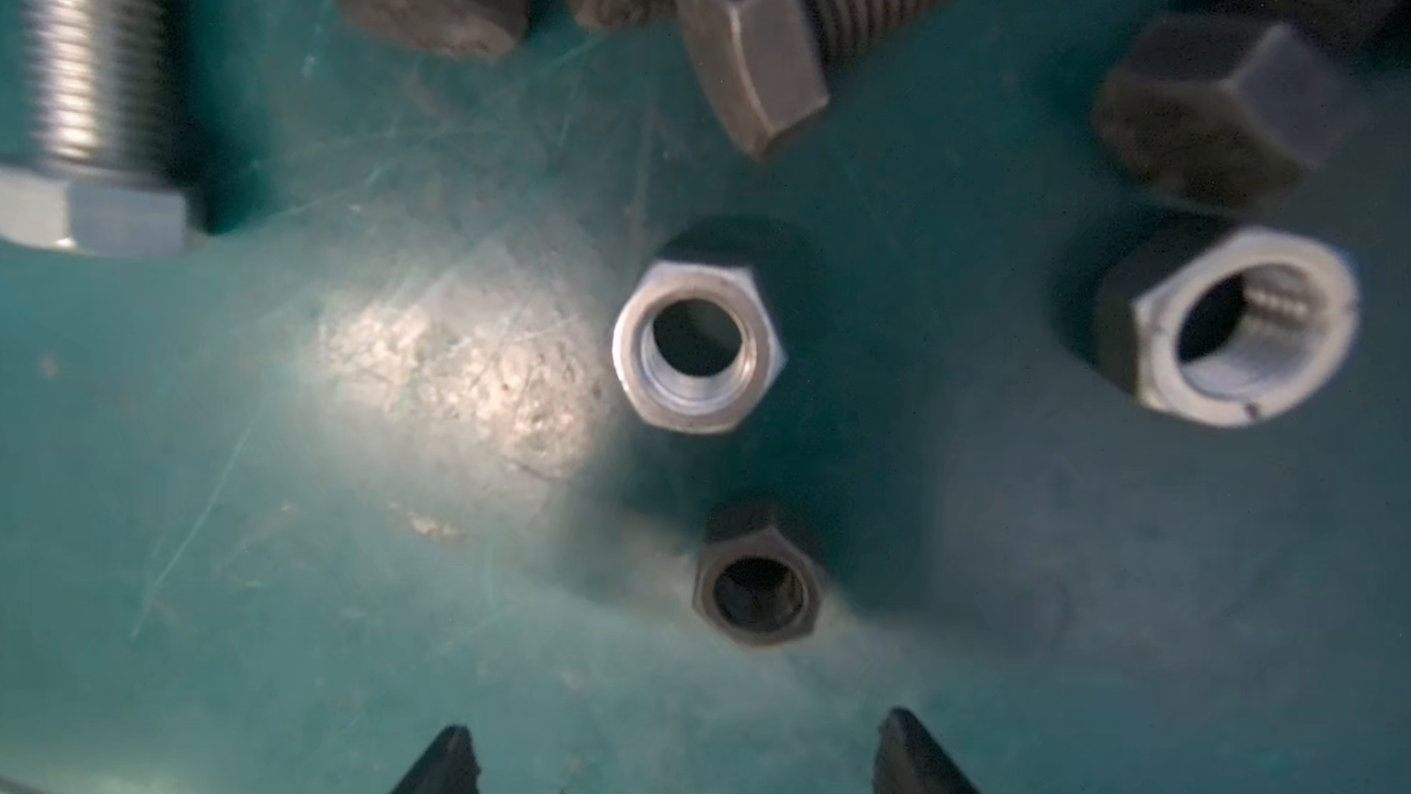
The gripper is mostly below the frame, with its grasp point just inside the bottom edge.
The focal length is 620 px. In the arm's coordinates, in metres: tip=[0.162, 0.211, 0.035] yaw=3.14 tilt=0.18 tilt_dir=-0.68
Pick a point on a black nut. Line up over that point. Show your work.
Black nut: at (758, 586)
Spot straight below the gripper: (670, 656)
Gap right in the picture ≈ 0.015 m
Gap up in the picture ≈ 0.021 m
Picture right, in the arm's axes = (cos(yaw), sin(yaw)) = (cos(3.14), sin(3.14)) = (-1.000, 0.002)
Picture up, in the arm's axes = (-sin(yaw), cos(yaw)) = (-0.002, -1.000)
Move = gap right × picture right + gap up × picture up = 0.015 × (-1.000, 0.002) + 0.021 × (-0.002, -1.000) = (-0.015, -0.021) m
Goal = tip + move = (0.162, 0.211) + (-0.015, -0.021) = (0.147, 0.190) m
Length of the move = √((-0.015)² + (-0.021)²) = 0.026 m
Lined up to begin with (within 0.02 m)? 0.026 ≥ 0.02, so no
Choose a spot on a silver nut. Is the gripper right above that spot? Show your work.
Silver nut: at (698, 342)
Spot straight below the gripper: (670, 656)
Gap right in the picture ≈ 0.004 m
Gap up in the picture ≈ 0.058 m
Picture right, in the arm's axes = (cos(yaw), sin(yaw)) = (cos(3.14), sin(3.14)) = (-1.000, 0.002)
Picture up, in the arm's axes = (-sin(yaw), cos(yaw)) = (-0.002, -1.000)
Move = gap right × picture right + gap up × picture up = 0.004 × (-1.000, 0.002) + 0.058 × (-0.002, -1.000) = (-0.004, -0.058) m
Goal = tip + move = (0.162, 0.211) + (-0.004, -0.058) = (0.158, 0.153) m
Length of the move = √((-0.004)² + (-0.058)²) = 0.058 m
Lined up (within 0.02 m)? 0.058 ≥ 0.02, so no
